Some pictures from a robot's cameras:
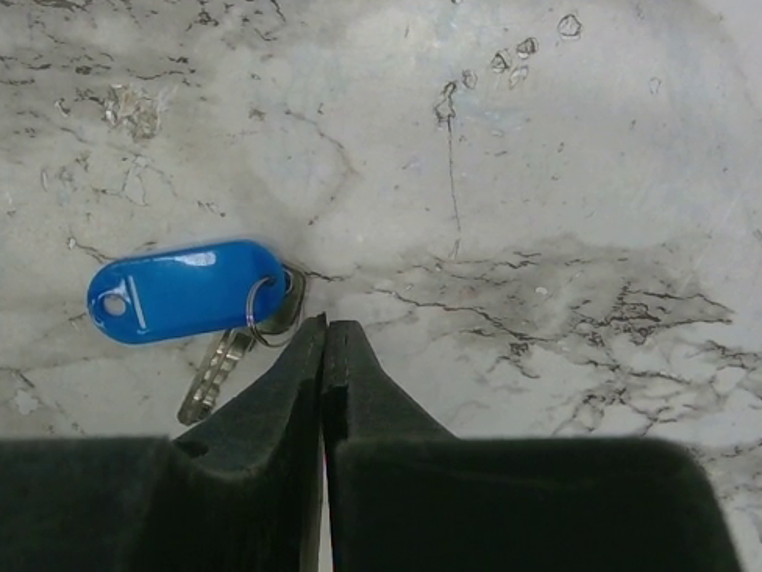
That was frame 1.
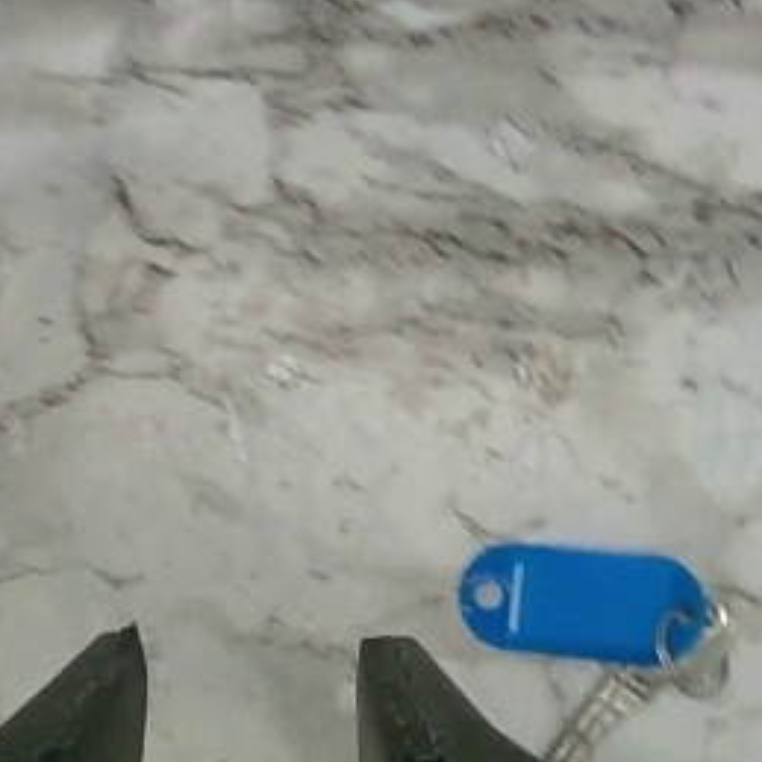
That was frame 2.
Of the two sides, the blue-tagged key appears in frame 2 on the right.
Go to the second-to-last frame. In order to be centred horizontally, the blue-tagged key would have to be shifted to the right.
